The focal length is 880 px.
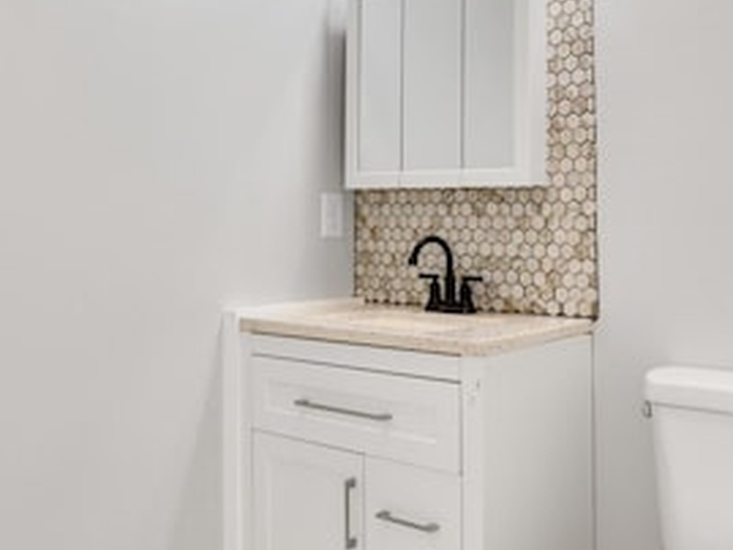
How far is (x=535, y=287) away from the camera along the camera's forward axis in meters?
2.19

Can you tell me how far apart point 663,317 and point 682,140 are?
40cm

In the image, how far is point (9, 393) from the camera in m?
1.89

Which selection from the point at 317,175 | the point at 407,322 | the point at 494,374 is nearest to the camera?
the point at 494,374

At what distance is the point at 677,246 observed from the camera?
6.30 feet

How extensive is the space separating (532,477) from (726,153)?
0.82m

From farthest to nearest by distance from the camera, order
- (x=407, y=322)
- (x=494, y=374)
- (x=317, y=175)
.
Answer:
(x=317, y=175), (x=407, y=322), (x=494, y=374)

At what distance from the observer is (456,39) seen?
2.22 m

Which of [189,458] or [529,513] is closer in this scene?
[529,513]

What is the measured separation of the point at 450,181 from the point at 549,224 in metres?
0.28

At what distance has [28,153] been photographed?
6.21ft

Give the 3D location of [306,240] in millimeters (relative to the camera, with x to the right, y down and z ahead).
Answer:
(-158, -100, 2473)

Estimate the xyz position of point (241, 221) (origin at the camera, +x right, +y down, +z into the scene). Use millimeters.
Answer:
(-313, -142, 2301)

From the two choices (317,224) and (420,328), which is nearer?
(420,328)

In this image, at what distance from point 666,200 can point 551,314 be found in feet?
1.35

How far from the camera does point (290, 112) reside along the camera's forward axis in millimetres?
2411

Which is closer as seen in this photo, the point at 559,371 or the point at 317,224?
the point at 559,371

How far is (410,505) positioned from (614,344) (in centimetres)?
60

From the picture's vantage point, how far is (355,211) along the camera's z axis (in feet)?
8.52

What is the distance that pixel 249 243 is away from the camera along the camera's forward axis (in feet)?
7.63

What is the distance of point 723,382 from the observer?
68.4 inches

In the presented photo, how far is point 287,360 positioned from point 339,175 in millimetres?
656

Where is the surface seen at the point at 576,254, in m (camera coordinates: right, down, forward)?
(0.51, -0.05, 2.10)
